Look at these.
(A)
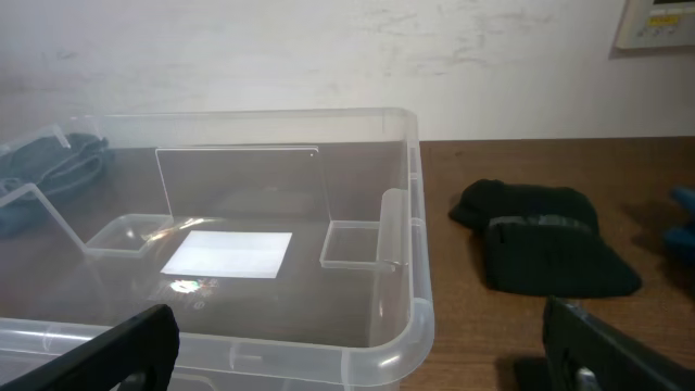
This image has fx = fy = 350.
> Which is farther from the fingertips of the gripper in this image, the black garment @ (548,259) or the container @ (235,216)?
container
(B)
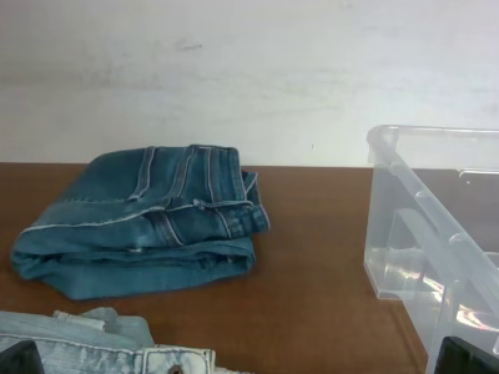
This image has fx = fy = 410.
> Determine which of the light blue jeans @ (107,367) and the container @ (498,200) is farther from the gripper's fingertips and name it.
container
